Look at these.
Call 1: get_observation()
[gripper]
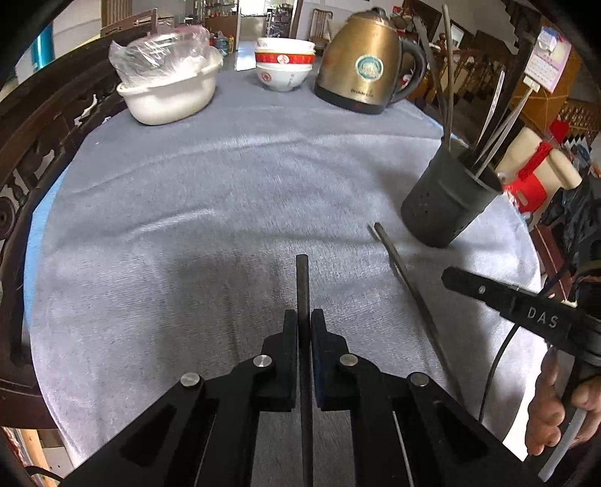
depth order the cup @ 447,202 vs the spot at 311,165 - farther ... The spot at 311,165
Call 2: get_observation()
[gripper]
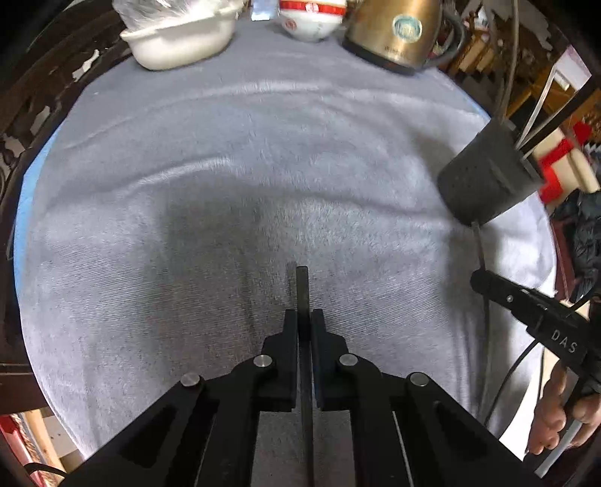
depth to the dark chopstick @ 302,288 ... 138mm
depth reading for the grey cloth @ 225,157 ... 165mm
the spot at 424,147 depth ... 217mm
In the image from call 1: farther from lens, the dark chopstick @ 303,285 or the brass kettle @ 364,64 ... The brass kettle
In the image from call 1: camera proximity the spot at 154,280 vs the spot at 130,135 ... The spot at 154,280
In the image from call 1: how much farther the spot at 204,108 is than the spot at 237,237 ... 114mm
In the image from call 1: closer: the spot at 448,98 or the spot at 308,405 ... The spot at 308,405
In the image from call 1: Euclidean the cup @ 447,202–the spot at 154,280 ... 268mm
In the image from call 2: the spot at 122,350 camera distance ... 111mm
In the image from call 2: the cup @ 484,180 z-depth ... 141mm
